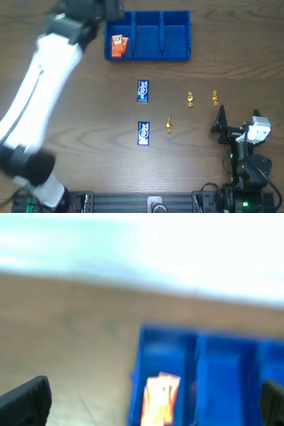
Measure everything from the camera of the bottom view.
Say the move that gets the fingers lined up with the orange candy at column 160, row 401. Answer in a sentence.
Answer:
Slide 0.4 cm right and 20.7 cm down.
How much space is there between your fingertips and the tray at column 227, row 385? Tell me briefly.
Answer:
Estimated at 36.0 cm.
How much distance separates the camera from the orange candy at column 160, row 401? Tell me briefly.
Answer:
Somewhere near 34.7 cm.
